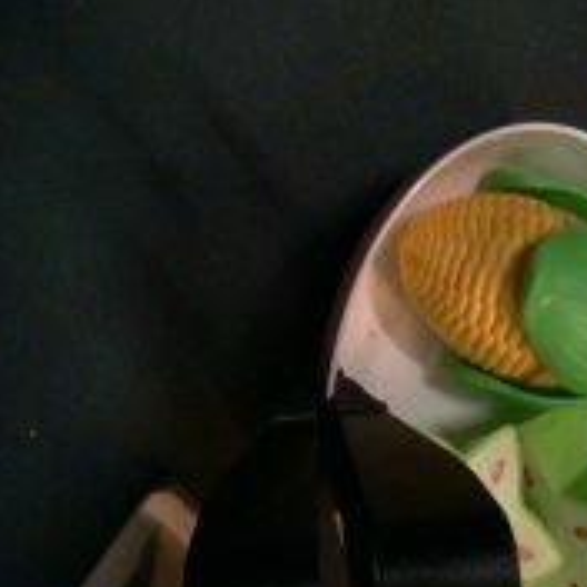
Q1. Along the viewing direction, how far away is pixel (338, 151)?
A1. 0.175 meters

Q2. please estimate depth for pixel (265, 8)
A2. 0.168 meters

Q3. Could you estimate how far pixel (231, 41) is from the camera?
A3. 0.168 meters

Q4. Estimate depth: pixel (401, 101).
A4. 0.175 meters

